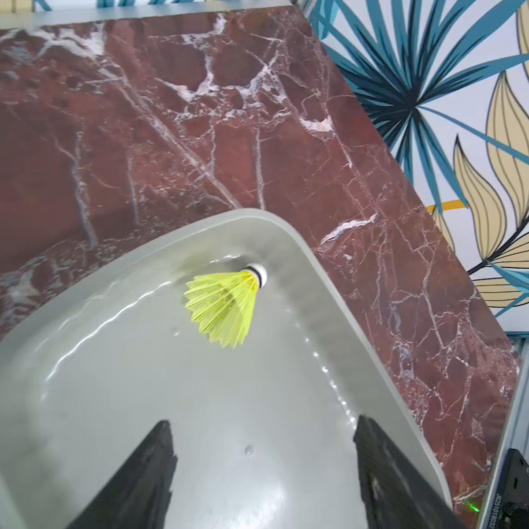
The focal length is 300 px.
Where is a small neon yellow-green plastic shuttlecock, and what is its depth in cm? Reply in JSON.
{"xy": [210, 300], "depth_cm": 27.4}
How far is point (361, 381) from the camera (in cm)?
30.2
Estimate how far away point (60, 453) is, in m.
0.202
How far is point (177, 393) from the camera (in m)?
0.249
